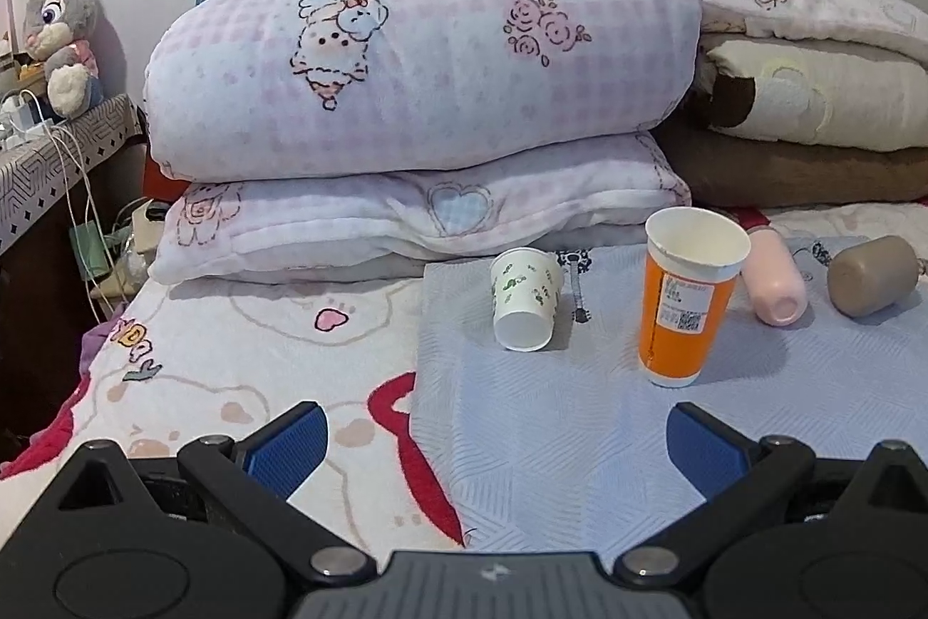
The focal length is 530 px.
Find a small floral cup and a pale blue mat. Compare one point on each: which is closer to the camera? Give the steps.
Small floral cup: at (526, 299), depth: about 47.2 cm
Pale blue mat: at (557, 435), depth: about 40.7 cm
Compare the depths: 40.7 < 47.2
Closer to the camera: pale blue mat
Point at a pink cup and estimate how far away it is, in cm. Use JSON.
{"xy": [777, 285], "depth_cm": 46.7}
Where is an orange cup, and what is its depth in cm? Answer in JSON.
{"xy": [688, 307], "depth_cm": 37.9}
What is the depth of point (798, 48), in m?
0.62
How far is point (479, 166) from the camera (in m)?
0.59
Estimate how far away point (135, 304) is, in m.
0.58
